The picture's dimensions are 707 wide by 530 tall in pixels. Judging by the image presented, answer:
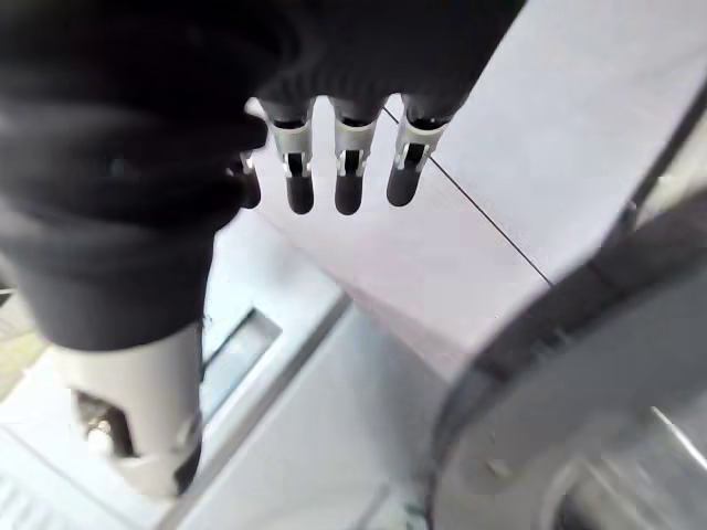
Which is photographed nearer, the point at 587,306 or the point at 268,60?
the point at 268,60

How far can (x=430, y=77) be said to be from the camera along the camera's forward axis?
0.261 ft

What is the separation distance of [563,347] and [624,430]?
5.9 centimetres

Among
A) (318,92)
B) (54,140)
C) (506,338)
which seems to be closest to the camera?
(54,140)

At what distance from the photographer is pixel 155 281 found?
0.199 ft

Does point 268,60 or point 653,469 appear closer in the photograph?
point 268,60

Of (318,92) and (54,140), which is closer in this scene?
(54,140)

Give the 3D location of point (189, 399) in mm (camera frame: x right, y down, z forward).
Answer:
(-37, 27, 81)

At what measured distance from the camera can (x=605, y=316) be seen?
0.489 ft

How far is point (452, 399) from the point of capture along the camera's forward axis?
22.1cm

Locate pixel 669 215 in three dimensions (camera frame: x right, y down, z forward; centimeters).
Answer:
(13.1, -2.8, 14.0)

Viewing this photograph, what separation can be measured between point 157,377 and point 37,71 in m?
0.053

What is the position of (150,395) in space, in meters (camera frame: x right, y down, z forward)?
(-0.040, 0.023, 0.071)

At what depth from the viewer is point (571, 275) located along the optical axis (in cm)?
17.1

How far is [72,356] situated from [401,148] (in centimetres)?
13.0

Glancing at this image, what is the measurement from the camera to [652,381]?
0.517ft

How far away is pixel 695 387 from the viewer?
6.07 inches

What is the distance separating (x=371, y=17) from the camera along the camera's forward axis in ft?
0.195

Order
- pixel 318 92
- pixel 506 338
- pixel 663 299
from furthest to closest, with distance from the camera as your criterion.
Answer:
1. pixel 506 338
2. pixel 663 299
3. pixel 318 92

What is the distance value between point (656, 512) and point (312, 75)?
27.6 cm

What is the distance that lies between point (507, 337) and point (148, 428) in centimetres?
17.4

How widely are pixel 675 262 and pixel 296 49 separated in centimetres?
15.4

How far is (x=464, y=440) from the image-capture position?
195 millimetres
